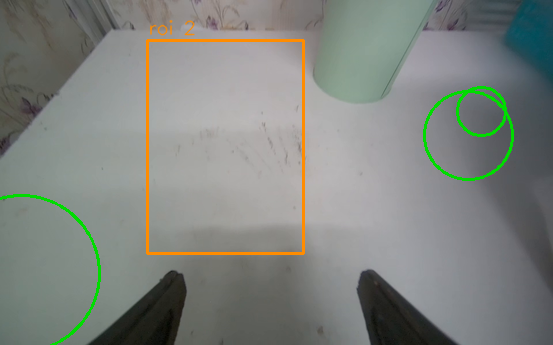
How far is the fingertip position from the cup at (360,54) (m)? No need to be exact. 0.21 m.
